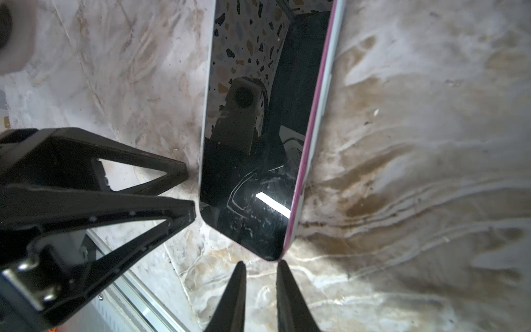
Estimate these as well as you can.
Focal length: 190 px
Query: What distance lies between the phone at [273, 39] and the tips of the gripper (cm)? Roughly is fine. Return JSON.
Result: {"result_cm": 11}
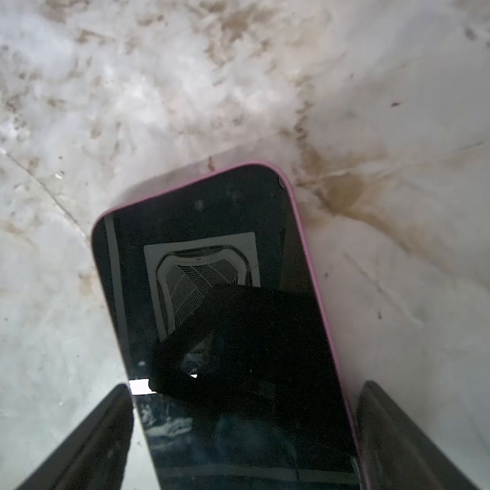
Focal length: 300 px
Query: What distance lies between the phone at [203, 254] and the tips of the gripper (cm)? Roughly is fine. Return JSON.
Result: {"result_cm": 4}
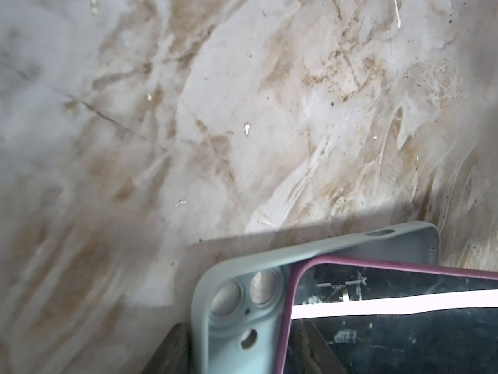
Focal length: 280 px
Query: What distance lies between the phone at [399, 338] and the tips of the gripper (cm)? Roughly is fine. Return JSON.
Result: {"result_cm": 7}
